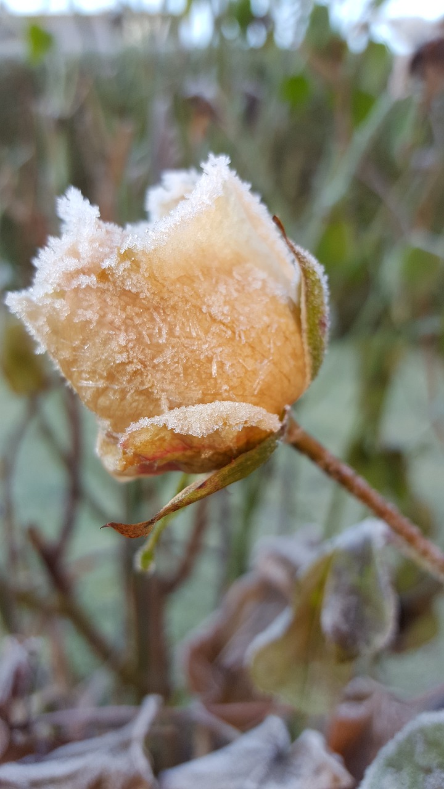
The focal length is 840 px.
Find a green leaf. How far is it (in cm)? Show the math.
Position in the image: (328, 622)
Edge pixels: (283, 698), (385, 527)
Size in the image = sqrt((385 - 283)^2 + (698 - 527)^2) = 199 px
Physical size: about 4.0 cm
Depth = focal length * physical size / size in the image = 840 * 4.0 / 199 = 16.9 cm
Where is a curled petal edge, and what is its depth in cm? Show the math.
Position in the image: (185, 439)
Edge pixels: (100, 458), (279, 420)
Size in the image = sqrt((279 - 100)^2 + (458 - 420)^2) = 183 px
Physical size: about 2.5 cm
Depth = focal length * physical size / size in the image = 840 * 2.5 / 183 = 11.5 cm
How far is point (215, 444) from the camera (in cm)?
11.8
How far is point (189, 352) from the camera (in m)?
0.12
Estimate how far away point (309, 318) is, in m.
0.12
